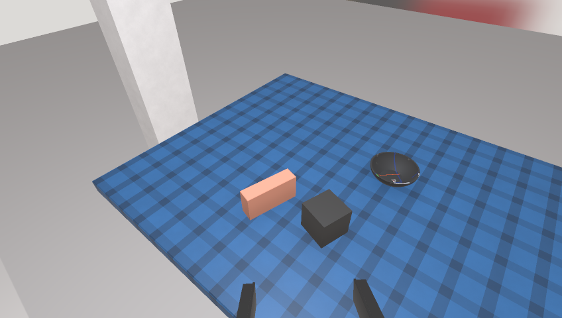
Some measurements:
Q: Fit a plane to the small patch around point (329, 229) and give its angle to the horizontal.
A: About 90 deg.
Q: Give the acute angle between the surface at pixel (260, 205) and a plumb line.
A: About 0 deg.
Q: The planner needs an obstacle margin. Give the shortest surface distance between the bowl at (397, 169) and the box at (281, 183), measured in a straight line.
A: About 5.4 inches.
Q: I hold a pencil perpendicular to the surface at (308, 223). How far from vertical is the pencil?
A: About 90 deg.
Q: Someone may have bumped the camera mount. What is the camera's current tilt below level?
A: About 41 deg.
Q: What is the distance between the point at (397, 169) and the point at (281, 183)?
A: About 9.1 inches.
